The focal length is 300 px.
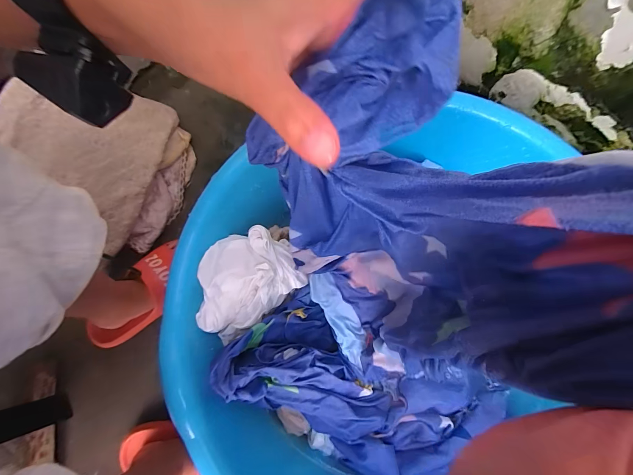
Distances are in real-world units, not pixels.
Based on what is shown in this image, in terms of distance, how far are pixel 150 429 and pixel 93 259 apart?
0.329 m

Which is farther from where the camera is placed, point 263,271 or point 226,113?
point 226,113

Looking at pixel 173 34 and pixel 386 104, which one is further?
pixel 386 104

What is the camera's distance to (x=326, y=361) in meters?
0.391

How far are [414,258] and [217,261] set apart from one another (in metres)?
0.243

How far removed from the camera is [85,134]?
45.5cm

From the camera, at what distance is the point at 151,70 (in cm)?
62.8

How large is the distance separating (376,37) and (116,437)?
0.636m

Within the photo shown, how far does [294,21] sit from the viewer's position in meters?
0.130

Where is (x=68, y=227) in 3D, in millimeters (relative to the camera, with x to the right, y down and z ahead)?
(-221, -8, 266)

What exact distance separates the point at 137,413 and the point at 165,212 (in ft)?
1.116

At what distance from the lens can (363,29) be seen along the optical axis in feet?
0.469

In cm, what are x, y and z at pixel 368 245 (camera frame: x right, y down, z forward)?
(4.8, 0.7, 27.4)

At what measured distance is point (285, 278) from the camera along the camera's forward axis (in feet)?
1.268

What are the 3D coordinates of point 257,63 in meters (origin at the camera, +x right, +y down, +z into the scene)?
(-0.024, -0.073, 0.125)

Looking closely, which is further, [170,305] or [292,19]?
[170,305]

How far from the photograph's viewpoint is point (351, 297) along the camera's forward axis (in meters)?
0.355

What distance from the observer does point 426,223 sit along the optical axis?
191mm

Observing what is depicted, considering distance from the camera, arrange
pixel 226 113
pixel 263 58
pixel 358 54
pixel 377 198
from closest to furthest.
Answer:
1. pixel 263 58
2. pixel 358 54
3. pixel 377 198
4. pixel 226 113

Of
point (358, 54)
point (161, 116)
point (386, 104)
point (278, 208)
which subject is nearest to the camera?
point (358, 54)

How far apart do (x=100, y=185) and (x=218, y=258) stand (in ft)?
0.869

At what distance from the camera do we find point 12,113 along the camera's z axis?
41.3cm

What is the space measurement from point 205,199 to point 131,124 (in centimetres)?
23.4
